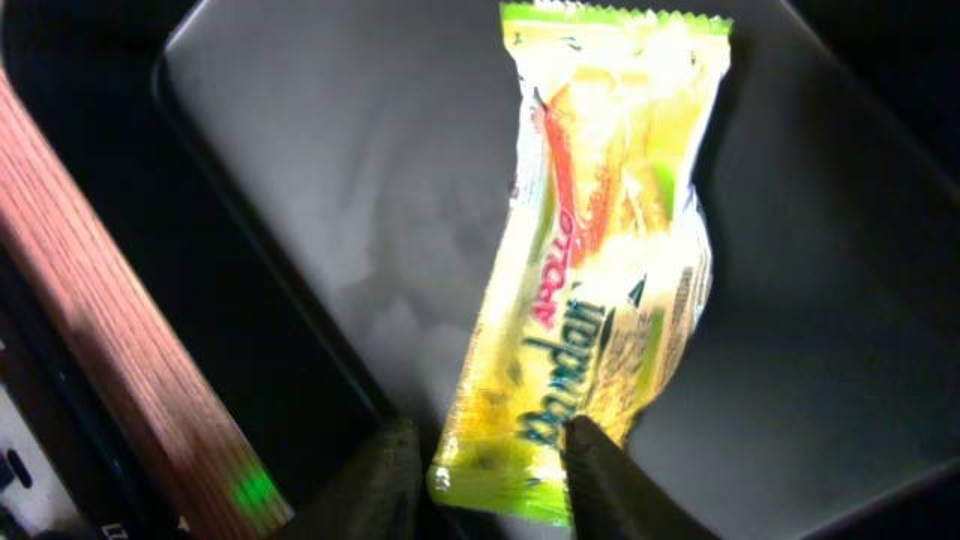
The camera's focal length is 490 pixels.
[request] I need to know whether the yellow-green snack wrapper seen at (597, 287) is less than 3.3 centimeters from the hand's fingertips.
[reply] No
